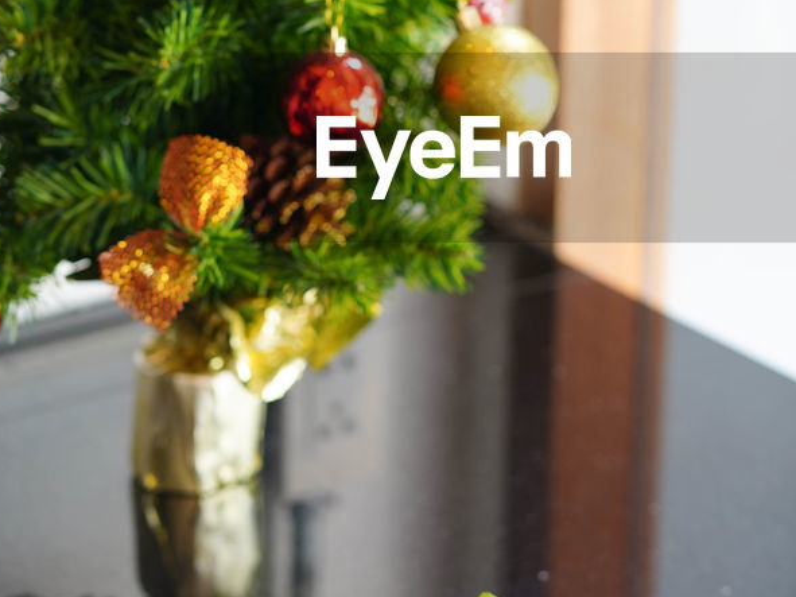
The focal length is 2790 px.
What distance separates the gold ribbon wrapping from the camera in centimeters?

131 cm

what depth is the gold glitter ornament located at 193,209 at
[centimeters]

119 cm

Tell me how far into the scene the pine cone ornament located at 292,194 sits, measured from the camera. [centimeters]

122 cm

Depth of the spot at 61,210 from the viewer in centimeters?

122 cm

